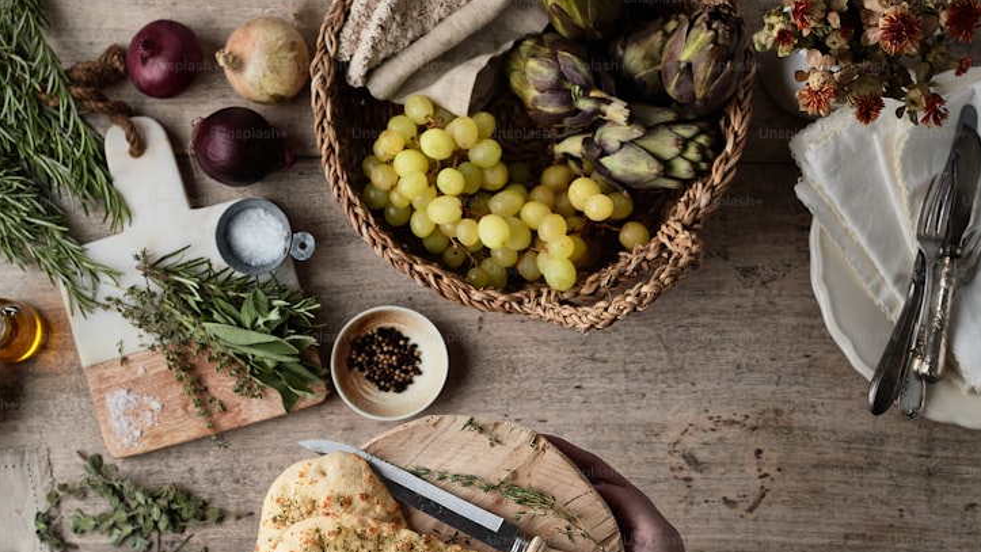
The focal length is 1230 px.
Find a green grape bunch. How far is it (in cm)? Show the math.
Position in the image: (489, 201)
Endpoints: (372, 152), (641, 244)
Apparent size = √((641 − 372)² + (244 − 152)²) = 284 px
Real size ≈ 22.8 cm
Depth = focal length × real size / apparent size = 1230 × 22.8 / 284 = 98.7 cm
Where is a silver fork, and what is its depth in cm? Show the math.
Position in the image: (912, 300)
Endpoints: (877, 414), (945, 178)
Apparent size = √((945 − 877)² + (414 − 178)²) = 246 px
Real size ≈ 19.5 cm
Depth = focal length × real size / apparent size = 1230 × 19.5 / 246 = 97.5 cm
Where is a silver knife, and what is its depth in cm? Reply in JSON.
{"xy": [514, 544], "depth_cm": 85.9}
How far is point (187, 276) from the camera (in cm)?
104.6
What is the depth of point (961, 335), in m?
0.98
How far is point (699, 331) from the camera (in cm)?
107.6
